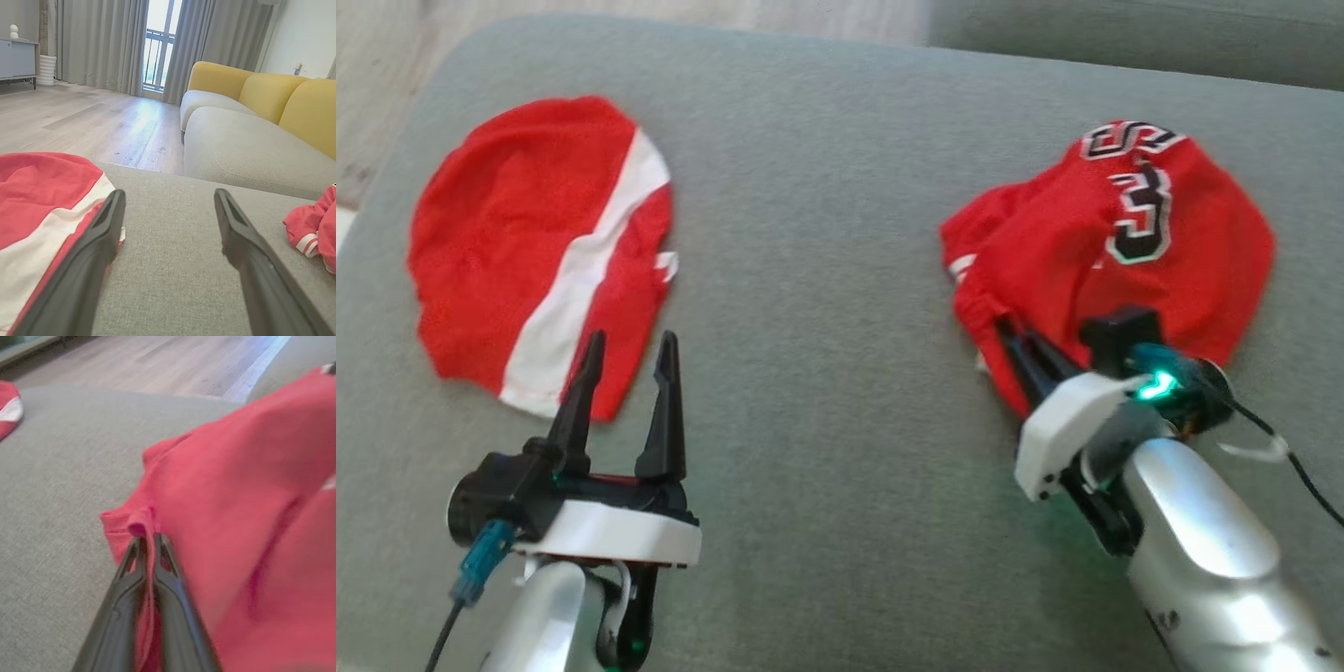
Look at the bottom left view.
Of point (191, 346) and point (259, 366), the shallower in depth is point (259, 366).
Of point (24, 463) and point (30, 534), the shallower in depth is point (30, 534).
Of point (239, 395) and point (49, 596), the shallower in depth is point (49, 596).
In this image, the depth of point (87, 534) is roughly one hundred fifty-three millimetres.
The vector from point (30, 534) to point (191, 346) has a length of one thousand eight hundred eighteen millimetres.
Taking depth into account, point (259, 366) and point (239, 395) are three hundred thirty-one millimetres apart.
